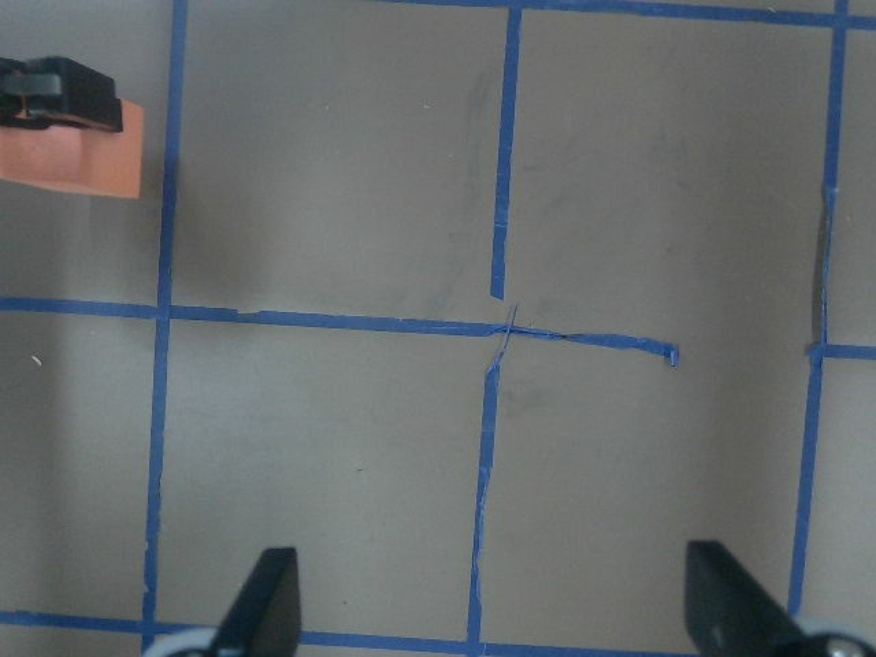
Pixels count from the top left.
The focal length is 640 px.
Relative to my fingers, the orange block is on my left.
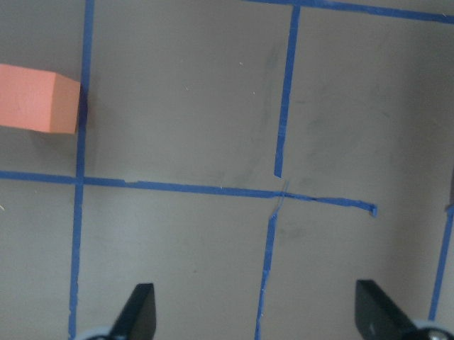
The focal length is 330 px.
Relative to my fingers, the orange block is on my left.
